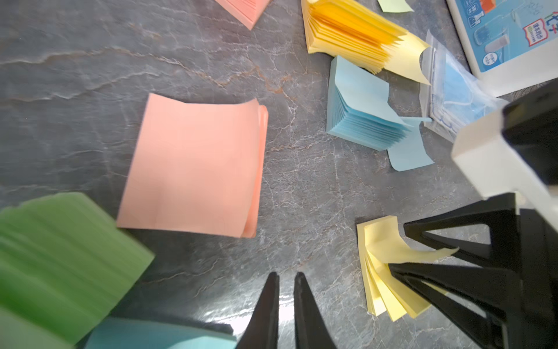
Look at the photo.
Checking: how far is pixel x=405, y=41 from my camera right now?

Close to 26.8 cm.

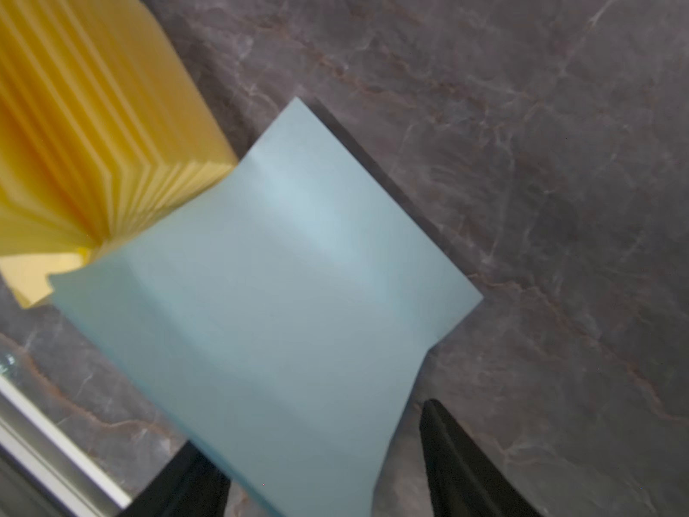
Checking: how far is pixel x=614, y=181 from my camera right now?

Close to 10.6 cm.

